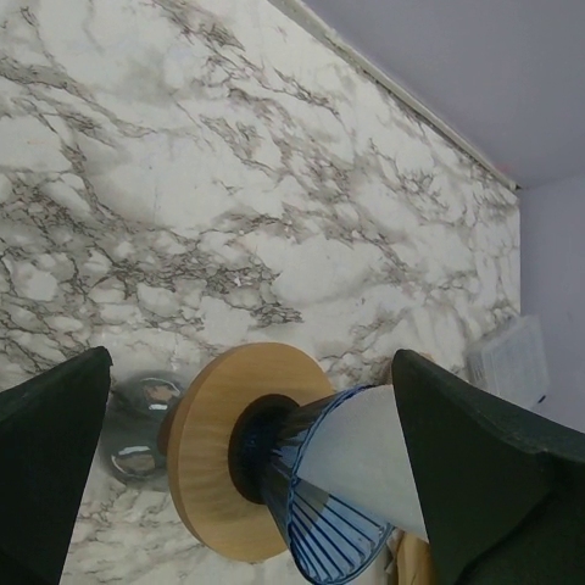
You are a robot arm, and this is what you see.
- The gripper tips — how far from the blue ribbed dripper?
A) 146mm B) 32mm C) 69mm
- A
